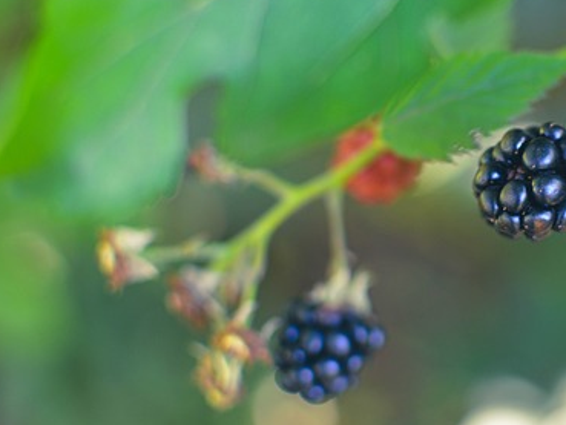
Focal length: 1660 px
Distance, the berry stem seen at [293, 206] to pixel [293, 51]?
Estimated: 3 cm.

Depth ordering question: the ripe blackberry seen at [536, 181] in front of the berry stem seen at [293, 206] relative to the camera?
yes

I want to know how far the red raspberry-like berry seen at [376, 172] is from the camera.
That's 29 cm.

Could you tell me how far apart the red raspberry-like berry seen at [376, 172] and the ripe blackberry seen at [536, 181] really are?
Estimated: 6 cm.

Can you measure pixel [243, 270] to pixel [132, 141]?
Best guess: 3 cm.

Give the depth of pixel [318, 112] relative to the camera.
Looks like 26 cm.

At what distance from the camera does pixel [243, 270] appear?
Estimated at 29 cm.

